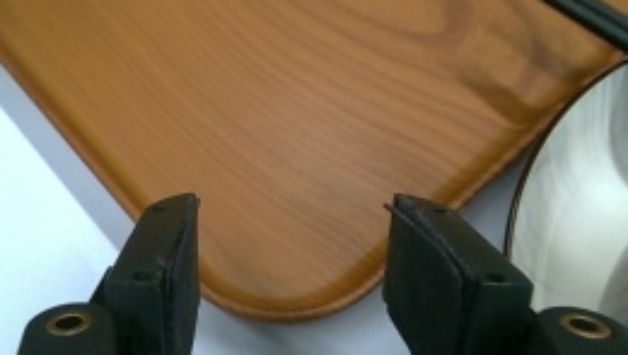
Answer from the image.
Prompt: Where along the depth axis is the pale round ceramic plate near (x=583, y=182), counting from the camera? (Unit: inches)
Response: about 6 in

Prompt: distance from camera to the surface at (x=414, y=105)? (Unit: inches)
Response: about 7 in

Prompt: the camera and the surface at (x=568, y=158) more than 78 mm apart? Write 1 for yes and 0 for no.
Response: 1

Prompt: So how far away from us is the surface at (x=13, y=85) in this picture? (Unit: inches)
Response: about 7 in

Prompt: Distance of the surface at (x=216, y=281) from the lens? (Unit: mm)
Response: about 142 mm

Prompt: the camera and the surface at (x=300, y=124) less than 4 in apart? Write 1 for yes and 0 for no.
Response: 0

